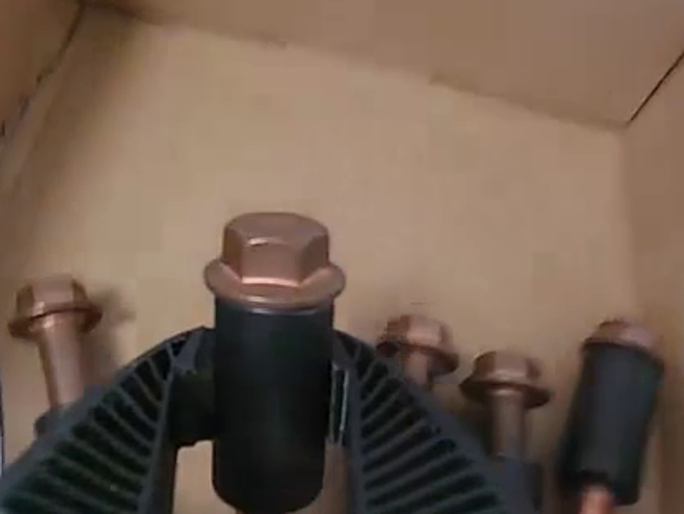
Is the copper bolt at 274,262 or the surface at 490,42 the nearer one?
The copper bolt at 274,262.
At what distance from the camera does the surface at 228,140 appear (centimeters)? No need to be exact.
Approx. 22 centimeters.
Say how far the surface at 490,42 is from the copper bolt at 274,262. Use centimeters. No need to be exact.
Approx. 15 centimeters.
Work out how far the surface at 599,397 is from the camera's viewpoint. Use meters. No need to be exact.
Approx. 0.19 meters.
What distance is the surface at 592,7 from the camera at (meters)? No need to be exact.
Approx. 0.22 meters.
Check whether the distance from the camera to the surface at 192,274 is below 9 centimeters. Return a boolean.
False
